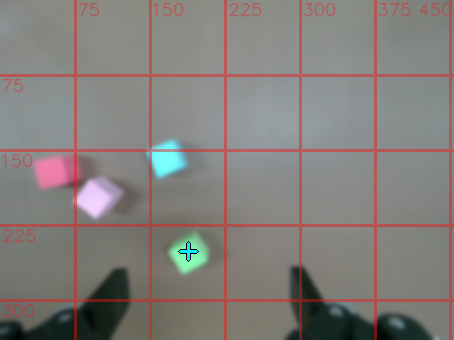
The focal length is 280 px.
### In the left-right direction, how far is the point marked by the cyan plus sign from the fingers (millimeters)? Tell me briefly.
It's 69 mm to the left.

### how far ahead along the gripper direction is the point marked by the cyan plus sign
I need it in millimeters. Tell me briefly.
Looks like 392 mm.

